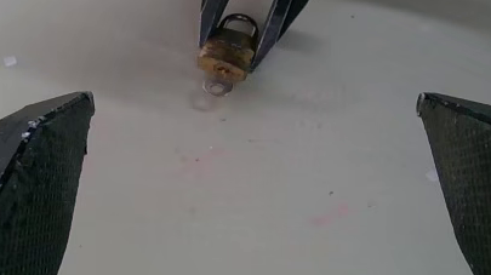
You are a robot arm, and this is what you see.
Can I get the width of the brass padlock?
Side to side, the width of the brass padlock is about 23 mm.
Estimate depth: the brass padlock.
In this image, the depth of the brass padlock is roughly 212 mm.
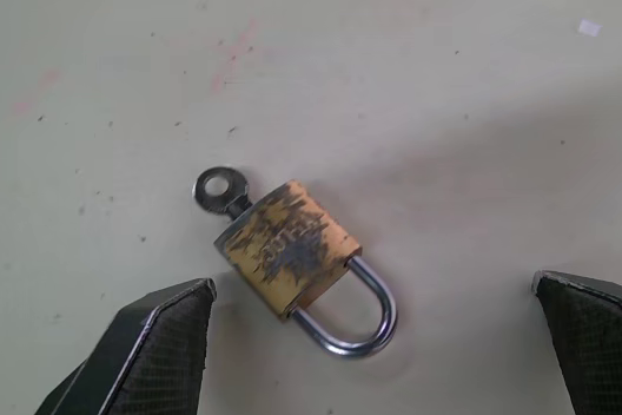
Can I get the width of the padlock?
Side to side, the width of the padlock is about 22 mm.
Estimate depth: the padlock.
In this image, the depth of the padlock is roughly 97 mm.
